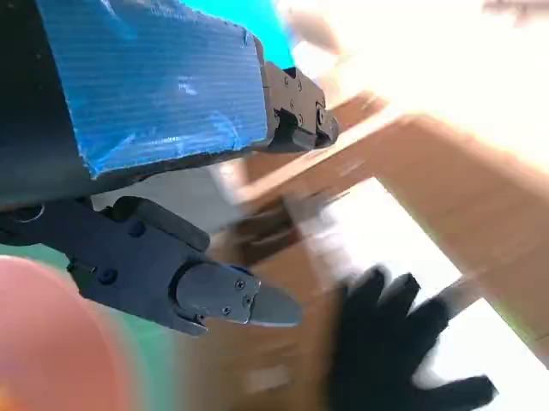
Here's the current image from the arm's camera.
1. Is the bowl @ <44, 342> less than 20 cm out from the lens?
No.
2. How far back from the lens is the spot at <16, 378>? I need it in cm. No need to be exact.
28 cm.
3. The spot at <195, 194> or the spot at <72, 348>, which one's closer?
The spot at <72, 348>.
